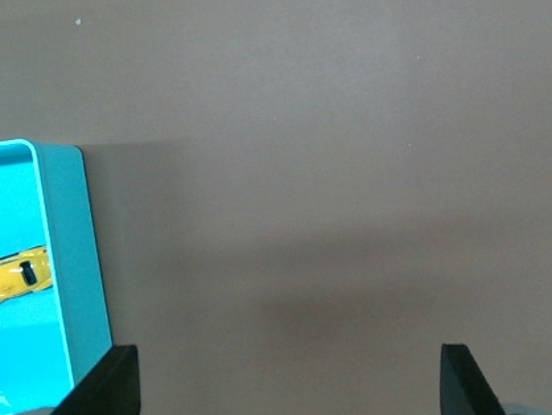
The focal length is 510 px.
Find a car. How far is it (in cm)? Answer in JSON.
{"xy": [9, 276], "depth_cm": 53.6}
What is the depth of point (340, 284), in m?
0.56
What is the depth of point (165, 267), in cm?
56.5
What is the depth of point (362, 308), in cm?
56.2
